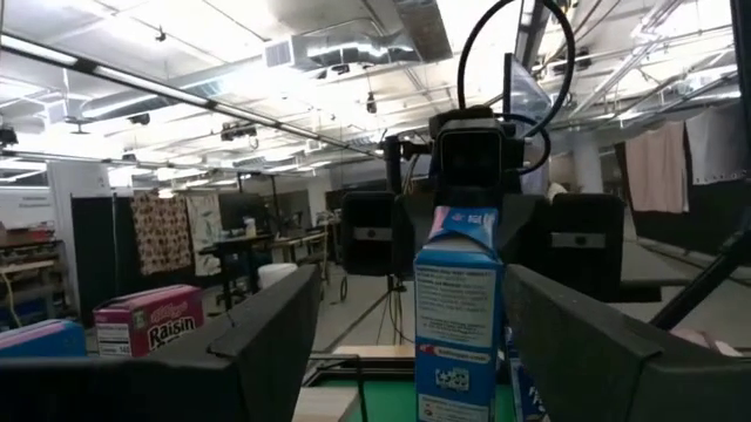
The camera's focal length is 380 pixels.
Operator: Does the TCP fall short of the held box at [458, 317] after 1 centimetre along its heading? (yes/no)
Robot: Yes
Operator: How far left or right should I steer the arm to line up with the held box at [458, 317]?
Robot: 2.1 centimetres right
